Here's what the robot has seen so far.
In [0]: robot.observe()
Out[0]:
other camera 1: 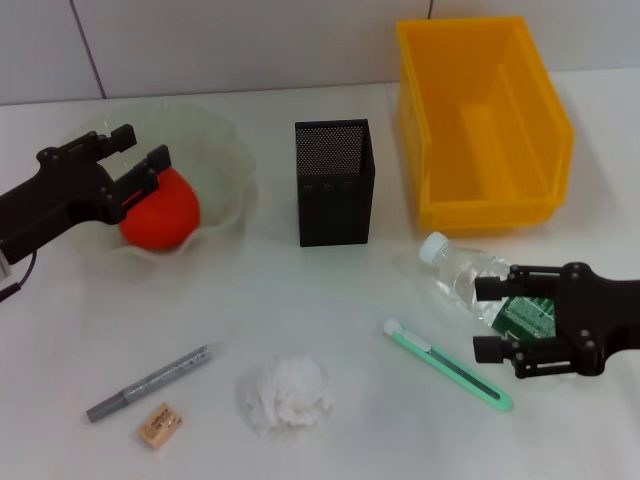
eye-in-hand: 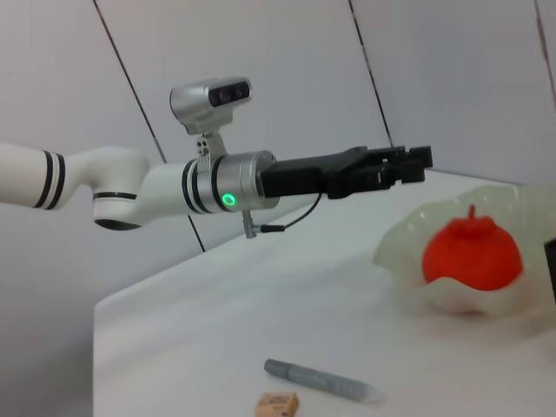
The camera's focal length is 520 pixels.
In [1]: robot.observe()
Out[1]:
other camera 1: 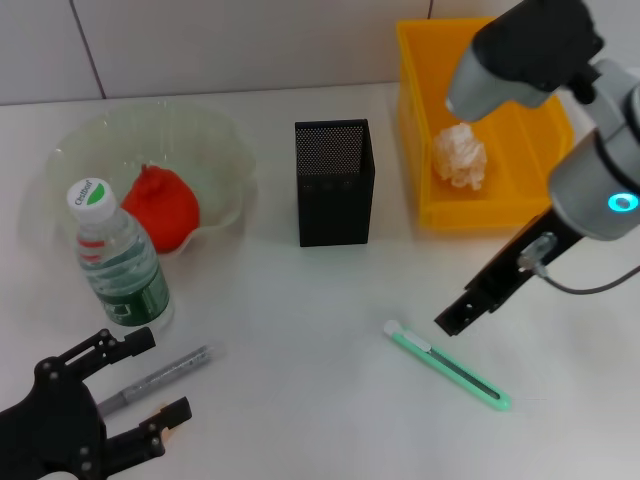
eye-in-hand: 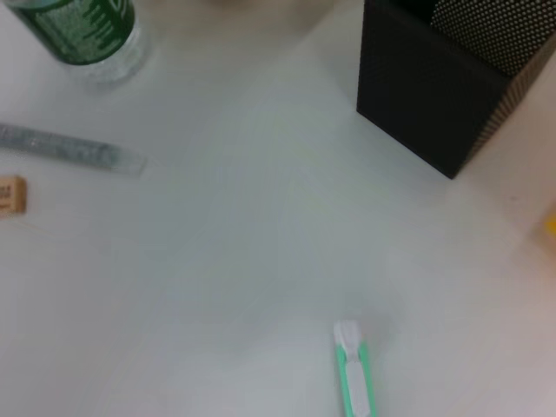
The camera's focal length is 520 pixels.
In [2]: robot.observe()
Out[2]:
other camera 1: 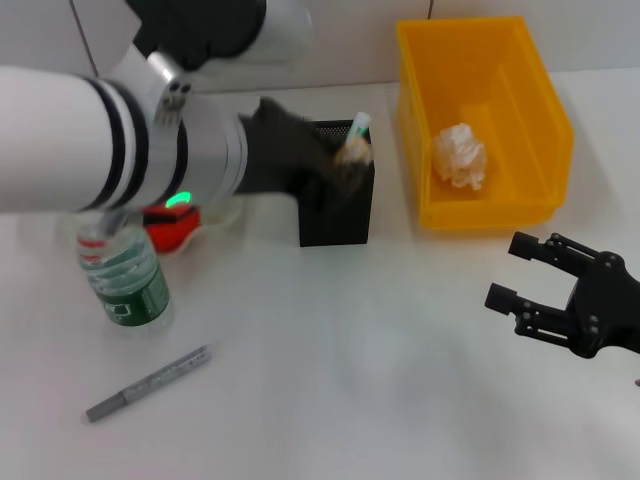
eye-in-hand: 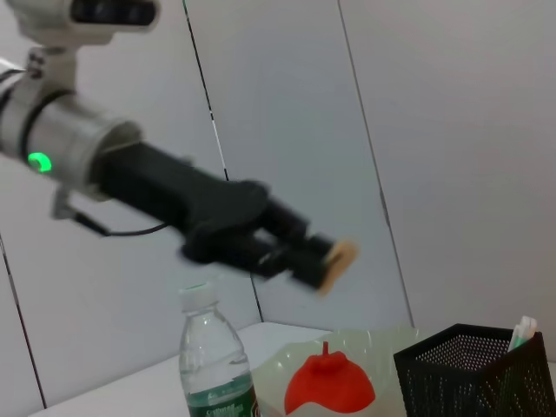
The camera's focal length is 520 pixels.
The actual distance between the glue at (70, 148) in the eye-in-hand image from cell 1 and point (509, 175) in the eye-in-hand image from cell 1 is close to 26 centimetres.
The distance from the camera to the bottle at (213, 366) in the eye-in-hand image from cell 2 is 44 centimetres.
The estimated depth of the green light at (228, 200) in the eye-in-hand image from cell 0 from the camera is 53 centimetres.
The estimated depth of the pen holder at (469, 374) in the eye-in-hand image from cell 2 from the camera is 32 centimetres.
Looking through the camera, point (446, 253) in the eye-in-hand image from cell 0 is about 48 centimetres away.
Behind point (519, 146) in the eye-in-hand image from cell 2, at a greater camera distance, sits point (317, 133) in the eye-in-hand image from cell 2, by 25 centimetres.
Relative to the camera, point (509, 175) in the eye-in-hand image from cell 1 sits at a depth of 30 centimetres.
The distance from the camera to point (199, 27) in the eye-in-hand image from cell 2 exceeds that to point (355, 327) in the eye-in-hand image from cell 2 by 19 centimetres.
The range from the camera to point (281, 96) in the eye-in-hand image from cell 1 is 33 centimetres.
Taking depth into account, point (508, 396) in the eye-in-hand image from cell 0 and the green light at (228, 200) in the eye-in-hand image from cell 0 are 30 centimetres apart.
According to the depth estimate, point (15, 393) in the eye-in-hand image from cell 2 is 80 centimetres from the camera.
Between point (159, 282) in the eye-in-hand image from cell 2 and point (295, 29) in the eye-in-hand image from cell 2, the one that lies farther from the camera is point (159, 282) in the eye-in-hand image from cell 2.
